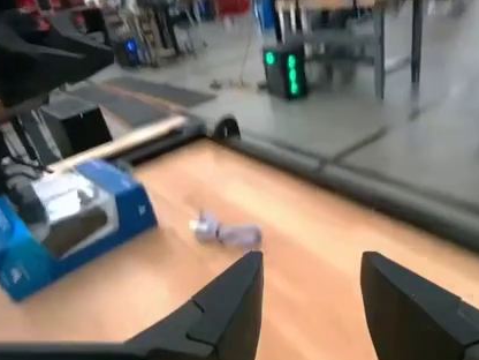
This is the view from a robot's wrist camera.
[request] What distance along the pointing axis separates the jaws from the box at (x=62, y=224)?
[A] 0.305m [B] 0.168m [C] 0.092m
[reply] A
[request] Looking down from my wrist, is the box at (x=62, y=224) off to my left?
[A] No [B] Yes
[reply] B
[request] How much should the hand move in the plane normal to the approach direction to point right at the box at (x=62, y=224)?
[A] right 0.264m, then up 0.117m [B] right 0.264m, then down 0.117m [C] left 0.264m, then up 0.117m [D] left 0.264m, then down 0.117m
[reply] D
